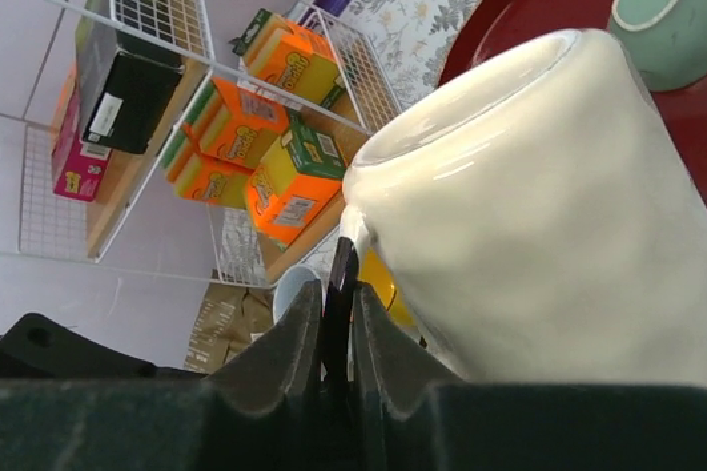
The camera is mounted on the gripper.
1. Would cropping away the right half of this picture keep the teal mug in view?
no
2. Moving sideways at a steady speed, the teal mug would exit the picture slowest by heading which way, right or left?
left
